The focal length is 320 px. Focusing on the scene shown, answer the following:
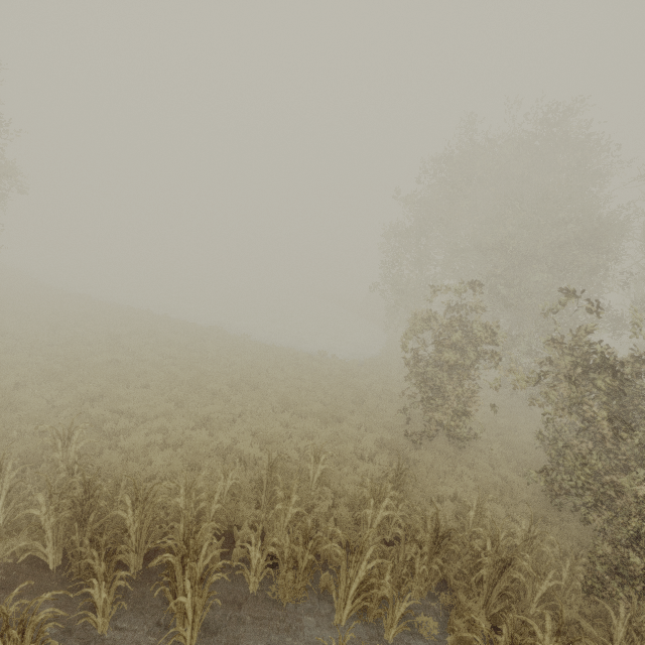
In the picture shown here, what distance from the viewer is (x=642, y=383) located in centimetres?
753

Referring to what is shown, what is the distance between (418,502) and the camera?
343 inches

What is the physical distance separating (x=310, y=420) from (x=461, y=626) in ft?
23.0

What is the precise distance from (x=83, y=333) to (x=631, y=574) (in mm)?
21940

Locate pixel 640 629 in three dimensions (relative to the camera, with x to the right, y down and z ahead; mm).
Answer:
(4772, 4605, 4840)

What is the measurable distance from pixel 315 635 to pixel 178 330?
60.0 ft

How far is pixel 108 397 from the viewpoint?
35.6ft

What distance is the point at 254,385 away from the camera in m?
14.4

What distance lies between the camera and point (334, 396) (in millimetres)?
14453

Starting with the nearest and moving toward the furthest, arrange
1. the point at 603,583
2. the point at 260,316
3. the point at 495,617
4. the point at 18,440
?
the point at 495,617 < the point at 603,583 < the point at 18,440 < the point at 260,316

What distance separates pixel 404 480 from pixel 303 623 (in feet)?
11.9

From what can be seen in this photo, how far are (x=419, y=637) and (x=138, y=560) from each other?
16.9 feet

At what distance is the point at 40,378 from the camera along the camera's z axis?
1143 centimetres

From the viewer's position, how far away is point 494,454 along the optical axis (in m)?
11.6

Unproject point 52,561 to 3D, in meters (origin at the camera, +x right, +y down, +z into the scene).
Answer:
(-4.69, 4.17, 5.61)

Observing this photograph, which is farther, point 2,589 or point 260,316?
point 260,316

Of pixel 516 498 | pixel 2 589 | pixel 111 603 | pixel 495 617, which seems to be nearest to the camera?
pixel 111 603

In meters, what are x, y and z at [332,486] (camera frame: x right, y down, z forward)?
(0.25, 4.28, 8.44)

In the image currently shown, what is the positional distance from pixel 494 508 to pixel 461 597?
3727 millimetres

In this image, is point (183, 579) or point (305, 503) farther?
point (305, 503)

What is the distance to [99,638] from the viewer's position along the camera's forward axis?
190 inches

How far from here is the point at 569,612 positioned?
19.8 feet

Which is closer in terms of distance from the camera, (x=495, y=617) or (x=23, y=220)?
(x=495, y=617)
